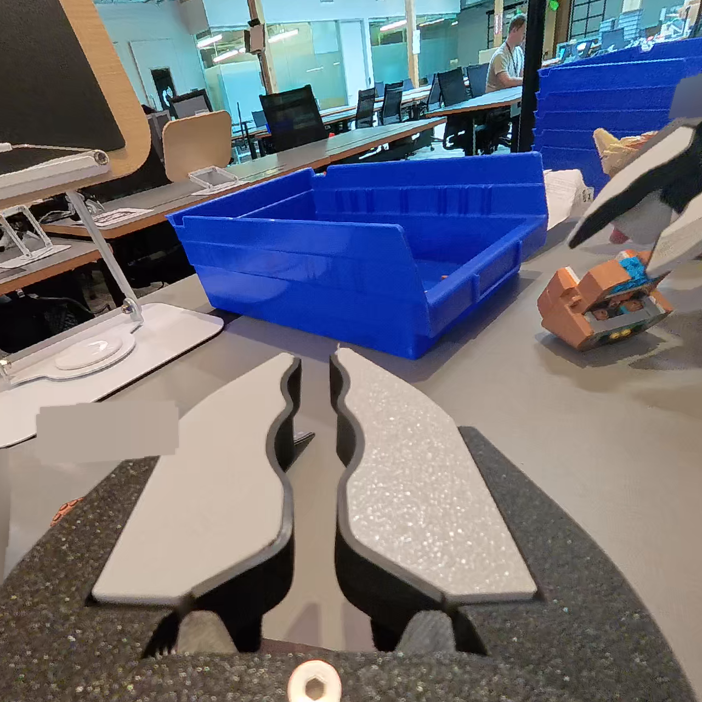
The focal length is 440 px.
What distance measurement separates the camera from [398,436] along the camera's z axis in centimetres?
9.3

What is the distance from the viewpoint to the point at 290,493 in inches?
3.06

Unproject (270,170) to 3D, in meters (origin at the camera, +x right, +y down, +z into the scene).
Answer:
(-0.384, -0.825, 2.123)

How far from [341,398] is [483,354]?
0.242 metres

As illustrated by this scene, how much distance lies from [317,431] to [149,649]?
0.726 feet

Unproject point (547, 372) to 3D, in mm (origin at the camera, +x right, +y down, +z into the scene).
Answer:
(126, 16, 296)

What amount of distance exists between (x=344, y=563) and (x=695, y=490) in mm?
204

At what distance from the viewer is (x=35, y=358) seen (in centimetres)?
42.3

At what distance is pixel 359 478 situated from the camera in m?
0.081

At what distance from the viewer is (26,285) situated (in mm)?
1327

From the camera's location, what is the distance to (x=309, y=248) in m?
0.331

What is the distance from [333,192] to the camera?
55.5 centimetres

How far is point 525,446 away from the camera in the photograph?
9.44 inches

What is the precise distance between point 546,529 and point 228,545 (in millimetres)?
52

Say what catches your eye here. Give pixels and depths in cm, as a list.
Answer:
- model (601, 301): 29.2 cm
- white stand (49, 358): 40.7 cm
